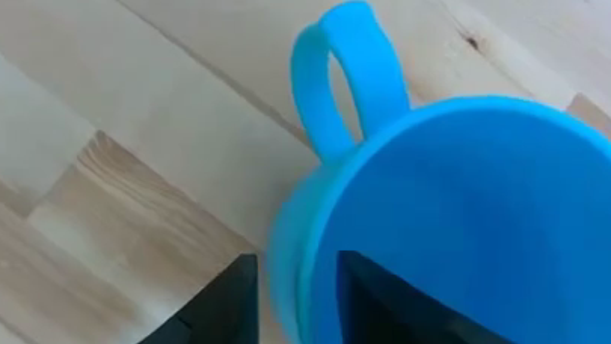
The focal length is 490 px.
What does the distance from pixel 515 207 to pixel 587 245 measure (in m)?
0.023

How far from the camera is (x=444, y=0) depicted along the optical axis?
21.0cm

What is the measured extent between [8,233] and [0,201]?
0.039 ft

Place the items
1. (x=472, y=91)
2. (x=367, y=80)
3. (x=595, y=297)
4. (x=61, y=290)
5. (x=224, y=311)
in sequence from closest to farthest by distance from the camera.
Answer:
(x=224, y=311) → (x=367, y=80) → (x=595, y=297) → (x=61, y=290) → (x=472, y=91)

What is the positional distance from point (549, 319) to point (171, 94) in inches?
5.77

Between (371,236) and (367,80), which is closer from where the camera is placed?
(367,80)

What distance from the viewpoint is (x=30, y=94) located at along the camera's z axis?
0.566 ft

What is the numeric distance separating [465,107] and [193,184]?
106 millimetres

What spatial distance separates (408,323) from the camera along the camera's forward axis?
0.238 feet

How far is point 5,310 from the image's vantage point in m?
0.165

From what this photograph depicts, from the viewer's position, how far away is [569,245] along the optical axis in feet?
0.475

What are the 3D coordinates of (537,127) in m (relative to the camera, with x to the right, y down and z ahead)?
(0.056, -0.011, 0.126)

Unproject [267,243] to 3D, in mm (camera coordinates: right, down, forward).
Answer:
(-15, 28, 187)

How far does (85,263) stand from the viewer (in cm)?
17.2

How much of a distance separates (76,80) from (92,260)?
0.222 feet

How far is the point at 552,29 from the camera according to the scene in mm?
219

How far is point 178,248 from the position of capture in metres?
0.180

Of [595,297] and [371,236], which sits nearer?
[595,297]

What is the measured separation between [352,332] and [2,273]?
139 mm

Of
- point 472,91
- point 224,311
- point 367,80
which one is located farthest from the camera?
point 472,91

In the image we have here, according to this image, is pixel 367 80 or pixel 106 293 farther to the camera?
pixel 106 293

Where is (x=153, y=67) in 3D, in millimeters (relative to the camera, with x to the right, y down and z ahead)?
(-59, -40, 183)

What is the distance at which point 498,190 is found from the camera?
15.8 cm
